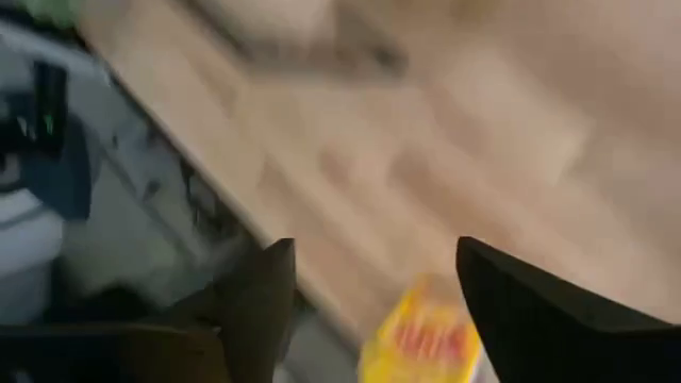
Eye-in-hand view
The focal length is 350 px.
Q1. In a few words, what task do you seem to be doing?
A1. Grasping or moving a yellow item

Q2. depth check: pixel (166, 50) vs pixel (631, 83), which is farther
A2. pixel (166, 50)

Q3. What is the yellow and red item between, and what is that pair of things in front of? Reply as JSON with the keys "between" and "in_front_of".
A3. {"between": "the two dark gripper fingers", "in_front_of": "the light wooden surface"}

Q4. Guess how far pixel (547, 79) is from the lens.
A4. 243 millimetres

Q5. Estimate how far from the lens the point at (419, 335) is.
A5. 274 millimetres

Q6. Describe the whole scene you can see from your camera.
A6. The view is blurry and looks down at a light wooden surface that runs diagonally across the photo, with a darker, cluttered area beyond its edge on the left. Two dark gripper fingers reach in from the bottom, and a yellow item with red markings is between them. Other blurred things sit near the top of the surface.

